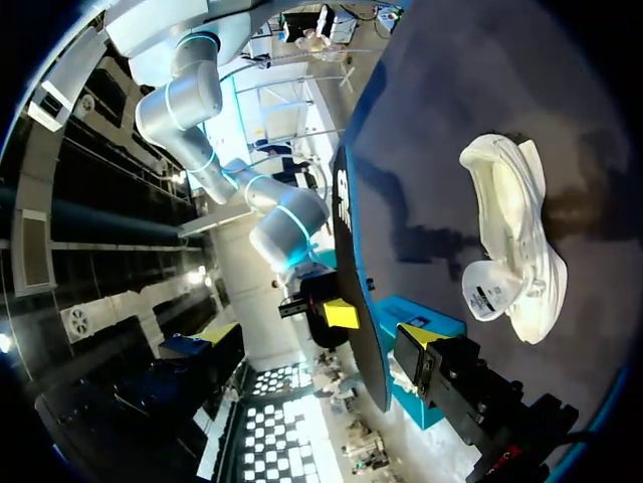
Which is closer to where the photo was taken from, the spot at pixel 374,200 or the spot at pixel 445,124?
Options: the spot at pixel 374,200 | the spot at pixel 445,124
the spot at pixel 445,124
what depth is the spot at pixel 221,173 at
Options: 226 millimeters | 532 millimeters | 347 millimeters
532 millimeters
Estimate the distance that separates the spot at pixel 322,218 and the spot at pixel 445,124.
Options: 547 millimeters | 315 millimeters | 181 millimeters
315 millimeters
